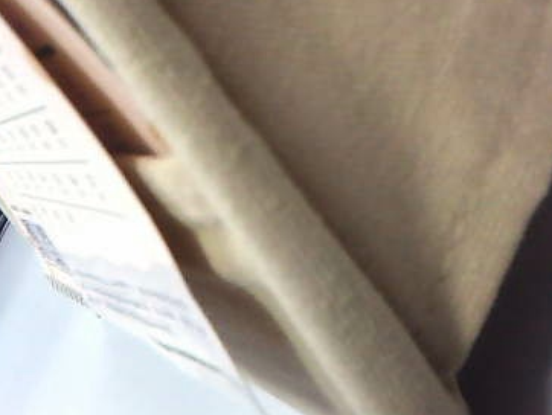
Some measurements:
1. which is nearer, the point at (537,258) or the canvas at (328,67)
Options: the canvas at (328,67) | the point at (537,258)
the canvas at (328,67)
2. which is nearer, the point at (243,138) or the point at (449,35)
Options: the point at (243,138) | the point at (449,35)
the point at (243,138)
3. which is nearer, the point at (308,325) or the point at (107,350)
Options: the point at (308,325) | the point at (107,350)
the point at (308,325)
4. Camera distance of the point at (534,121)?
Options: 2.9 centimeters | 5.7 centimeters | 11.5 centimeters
11.5 centimeters
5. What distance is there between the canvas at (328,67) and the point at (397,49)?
1.3 centimeters
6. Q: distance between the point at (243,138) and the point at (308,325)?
2.7 centimeters
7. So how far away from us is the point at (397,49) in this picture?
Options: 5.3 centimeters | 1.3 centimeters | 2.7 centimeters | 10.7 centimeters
10.7 centimeters
